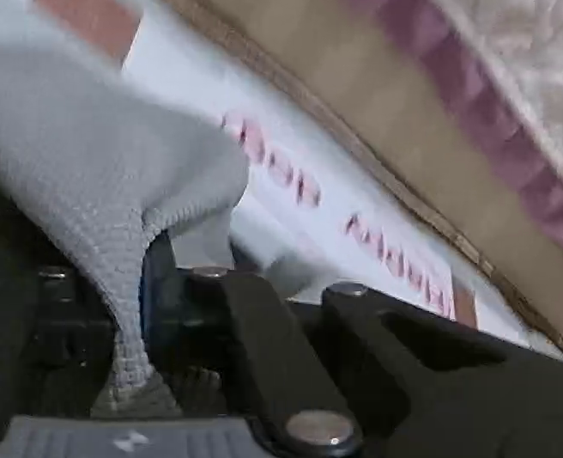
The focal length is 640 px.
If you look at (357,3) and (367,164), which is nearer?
(357,3)

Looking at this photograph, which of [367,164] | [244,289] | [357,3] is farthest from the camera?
[367,164]

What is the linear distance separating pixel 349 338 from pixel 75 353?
1.69 inches

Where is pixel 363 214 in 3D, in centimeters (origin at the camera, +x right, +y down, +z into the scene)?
(6.6, -1.0, 51.0)

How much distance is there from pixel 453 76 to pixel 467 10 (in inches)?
2.28

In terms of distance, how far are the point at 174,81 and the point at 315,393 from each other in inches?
13.68

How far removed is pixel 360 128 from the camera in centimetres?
55.3

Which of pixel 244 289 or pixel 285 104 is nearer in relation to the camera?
pixel 244 289

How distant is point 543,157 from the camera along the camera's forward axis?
0.561m

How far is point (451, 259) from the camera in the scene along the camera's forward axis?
0.615 metres

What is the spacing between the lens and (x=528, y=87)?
0.509 meters

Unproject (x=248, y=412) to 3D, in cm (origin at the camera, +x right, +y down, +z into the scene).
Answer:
(-0.3, 2.2, 7.6)

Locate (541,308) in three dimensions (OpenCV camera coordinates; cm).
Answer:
(31.6, 10.6, 72.5)

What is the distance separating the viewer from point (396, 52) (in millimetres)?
496

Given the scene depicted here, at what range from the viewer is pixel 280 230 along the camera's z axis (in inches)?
16.14

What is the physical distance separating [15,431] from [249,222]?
0.326m

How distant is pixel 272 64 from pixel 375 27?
90 mm

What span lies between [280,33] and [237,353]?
17.25 inches

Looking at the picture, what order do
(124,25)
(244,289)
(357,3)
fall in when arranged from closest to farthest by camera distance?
1. (244,289)
2. (124,25)
3. (357,3)

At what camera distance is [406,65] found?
0.504 metres

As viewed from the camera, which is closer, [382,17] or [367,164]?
[382,17]

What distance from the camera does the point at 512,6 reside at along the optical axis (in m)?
0.457

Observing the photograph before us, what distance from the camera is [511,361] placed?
8.2 centimetres
